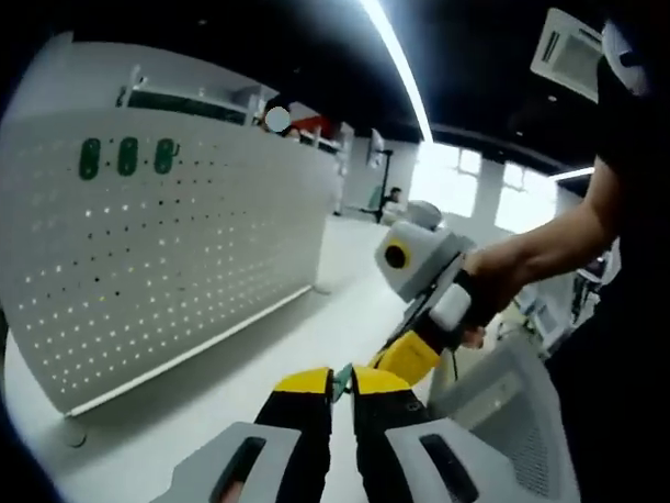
- the spot at (470, 338) distance to camera (cm): 16.1
- the white perforated mounting plate at (170, 253) distance from viewpoint (cm): 26.1
- nearer to lens (the spot at (382, 208) / the spot at (534, 272)): spot at (534, 272)
- the spot at (173, 193) distance from lens (cm): 24.3
- distance camera to the spot at (155, 335) (cm): 25.0
